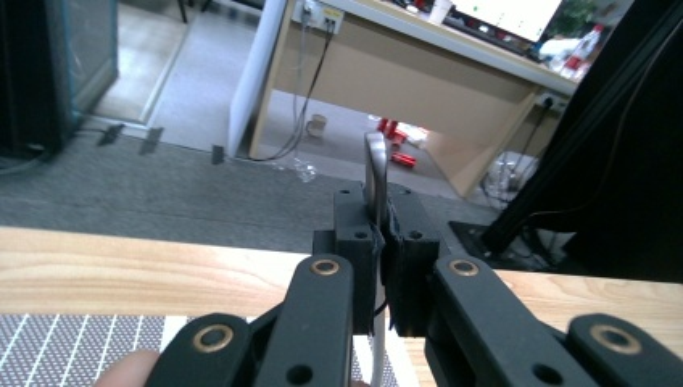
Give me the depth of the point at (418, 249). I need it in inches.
3.1 inches

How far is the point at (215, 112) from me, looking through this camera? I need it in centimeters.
173.7 centimeters

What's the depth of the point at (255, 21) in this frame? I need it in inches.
129.8 inches

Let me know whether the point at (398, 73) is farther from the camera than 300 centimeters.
no

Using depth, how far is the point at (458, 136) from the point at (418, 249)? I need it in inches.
68.3 inches

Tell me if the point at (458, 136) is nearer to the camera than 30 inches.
no

